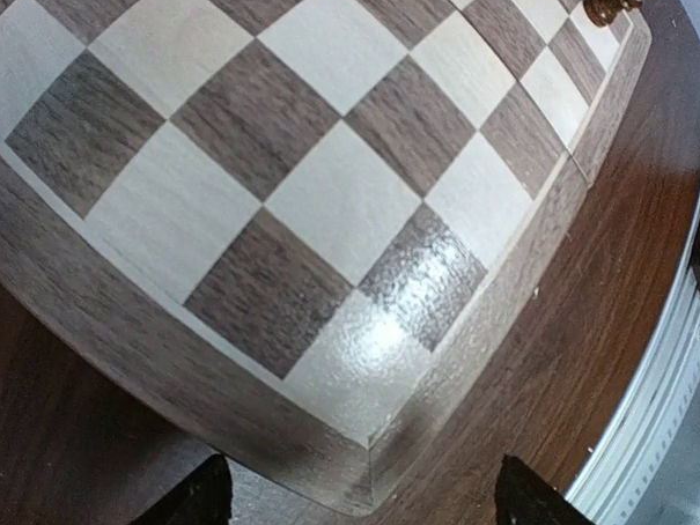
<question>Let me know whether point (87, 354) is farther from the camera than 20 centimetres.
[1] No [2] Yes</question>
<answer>[1] No</answer>
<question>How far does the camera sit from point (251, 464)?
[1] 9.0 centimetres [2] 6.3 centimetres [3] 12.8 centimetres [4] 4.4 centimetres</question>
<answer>[1] 9.0 centimetres</answer>
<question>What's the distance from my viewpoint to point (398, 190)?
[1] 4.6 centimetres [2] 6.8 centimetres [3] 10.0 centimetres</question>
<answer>[3] 10.0 centimetres</answer>
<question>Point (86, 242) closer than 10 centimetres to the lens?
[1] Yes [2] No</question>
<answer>[1] Yes</answer>
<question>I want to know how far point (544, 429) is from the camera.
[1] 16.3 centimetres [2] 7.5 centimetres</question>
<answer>[1] 16.3 centimetres</answer>
